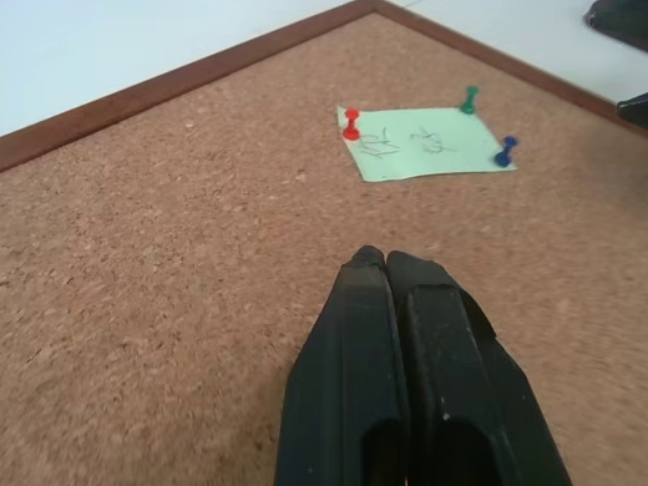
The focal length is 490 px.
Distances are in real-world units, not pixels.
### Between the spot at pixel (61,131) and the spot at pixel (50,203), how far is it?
About 4.1 cm.

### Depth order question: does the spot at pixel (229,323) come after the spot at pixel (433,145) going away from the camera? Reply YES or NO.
NO.

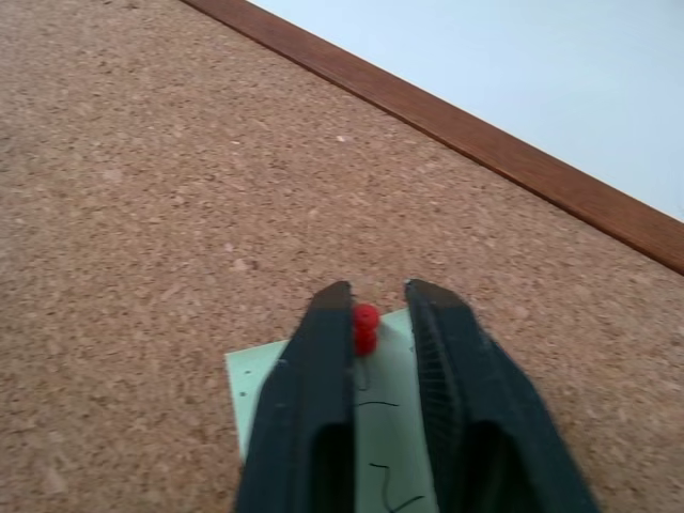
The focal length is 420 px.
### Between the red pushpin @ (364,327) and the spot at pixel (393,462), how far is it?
About 3.0 cm.

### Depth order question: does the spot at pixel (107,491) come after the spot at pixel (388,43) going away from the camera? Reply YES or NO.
NO.

